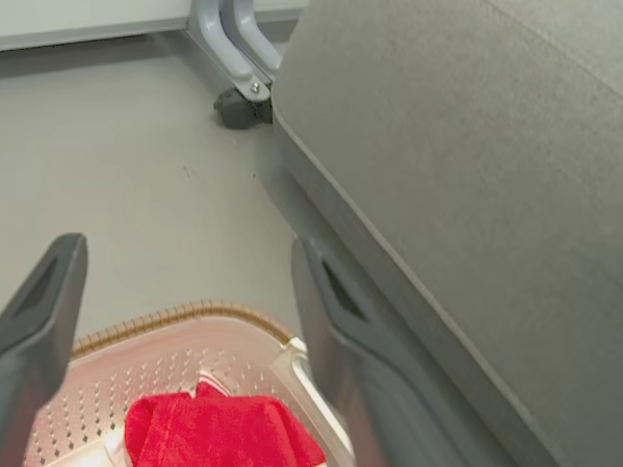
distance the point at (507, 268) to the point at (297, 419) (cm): 20
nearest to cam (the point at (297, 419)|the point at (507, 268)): point at (297, 419)
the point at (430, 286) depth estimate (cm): 51
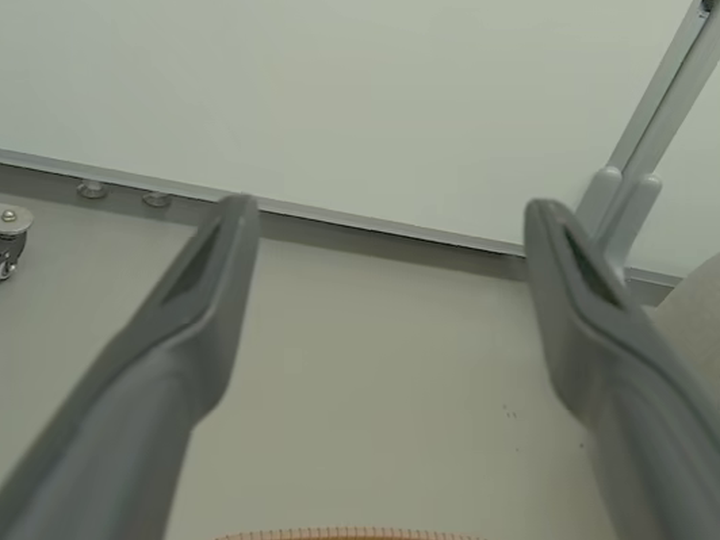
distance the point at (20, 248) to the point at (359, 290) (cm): 42
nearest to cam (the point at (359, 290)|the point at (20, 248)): point at (20, 248)
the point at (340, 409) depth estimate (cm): 76
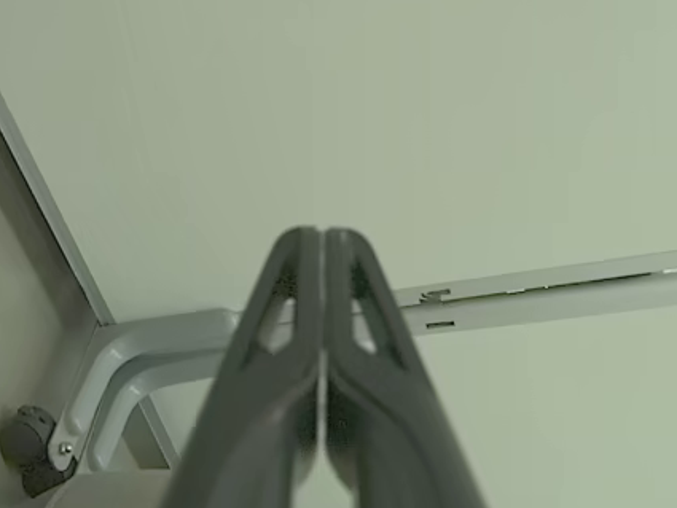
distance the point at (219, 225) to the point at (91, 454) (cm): 32
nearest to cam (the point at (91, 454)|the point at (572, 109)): point at (572, 109)
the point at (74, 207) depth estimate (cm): 88
